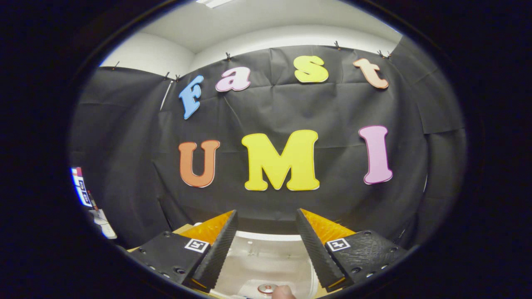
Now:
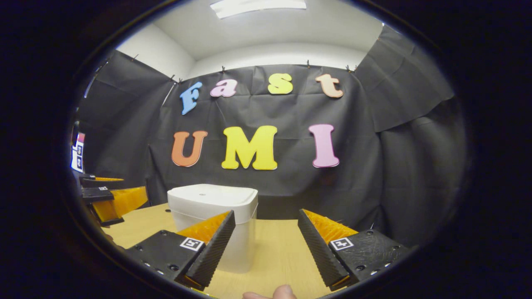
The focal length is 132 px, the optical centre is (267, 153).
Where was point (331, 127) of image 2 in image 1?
[384, 129]
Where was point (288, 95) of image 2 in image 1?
[324, 84]
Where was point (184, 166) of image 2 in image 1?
[197, 187]
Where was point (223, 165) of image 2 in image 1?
[247, 186]
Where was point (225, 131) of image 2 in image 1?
[244, 140]
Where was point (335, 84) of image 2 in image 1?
[376, 71]
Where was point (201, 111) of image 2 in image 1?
[207, 112]
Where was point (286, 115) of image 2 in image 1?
[326, 113]
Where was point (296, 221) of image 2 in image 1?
hidden
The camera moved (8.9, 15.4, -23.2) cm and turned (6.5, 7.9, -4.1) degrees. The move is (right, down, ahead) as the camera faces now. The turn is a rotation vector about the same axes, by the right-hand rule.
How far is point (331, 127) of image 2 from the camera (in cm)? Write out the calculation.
In image 1: (384, 129)
Lens distortion: too large to triangulate
Depth by eye ≈ 75.1 cm
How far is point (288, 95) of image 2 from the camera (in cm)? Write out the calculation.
In image 1: (324, 84)
Lens distortion: too large to triangulate
Depth by eye ≈ 87.0 cm
